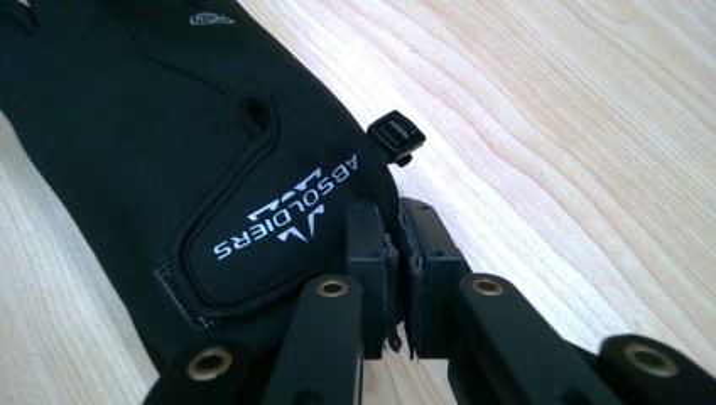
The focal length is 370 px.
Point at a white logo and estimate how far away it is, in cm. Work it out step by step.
Location: (299, 205)
Endpoints: (279, 197), (308, 239)
Apparent size = sqrt((308 - 279)^2 + (239 - 197)^2) = 51 px
True size: about 1.4 cm
Depth = focal length * true size / apparent size = 370 * 1.4 / 51 = 10.2 cm
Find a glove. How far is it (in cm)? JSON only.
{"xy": [206, 161], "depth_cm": 10.8}
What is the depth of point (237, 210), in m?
0.101
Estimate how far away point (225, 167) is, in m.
0.106
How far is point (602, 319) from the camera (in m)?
0.155
